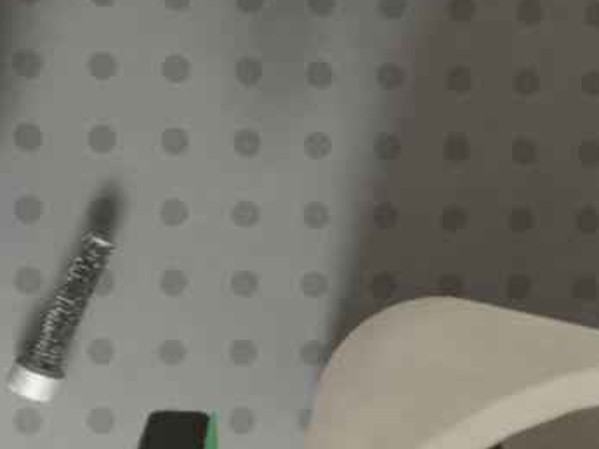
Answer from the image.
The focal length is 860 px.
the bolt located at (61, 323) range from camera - 16 centimetres
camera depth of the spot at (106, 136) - 16 centimetres
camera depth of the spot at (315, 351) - 17 centimetres
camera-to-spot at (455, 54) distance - 16 centimetres
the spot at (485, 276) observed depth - 17 centimetres
